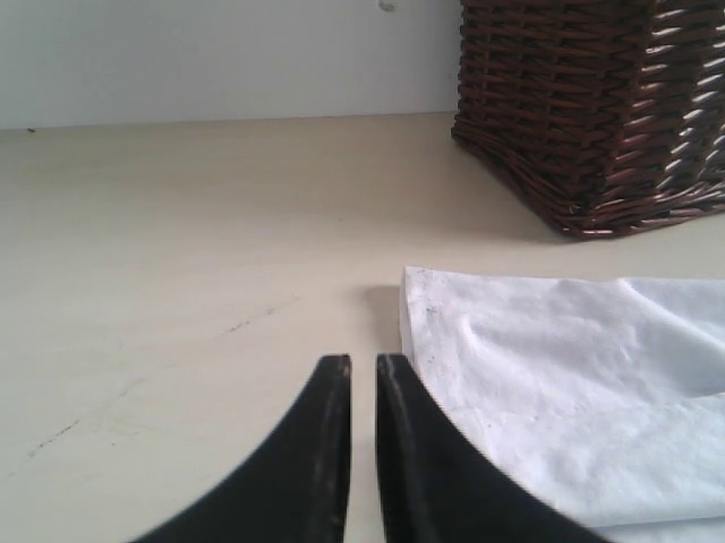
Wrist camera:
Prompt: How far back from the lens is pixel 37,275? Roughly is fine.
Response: 426 mm

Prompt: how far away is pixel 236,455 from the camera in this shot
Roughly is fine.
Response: 299 mm

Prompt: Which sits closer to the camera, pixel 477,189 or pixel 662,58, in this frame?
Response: pixel 662,58

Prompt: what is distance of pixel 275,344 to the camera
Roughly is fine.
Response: 366 mm

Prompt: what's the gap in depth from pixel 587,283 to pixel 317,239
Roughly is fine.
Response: 66 mm

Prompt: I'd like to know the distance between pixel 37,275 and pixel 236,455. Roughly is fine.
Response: 235 mm

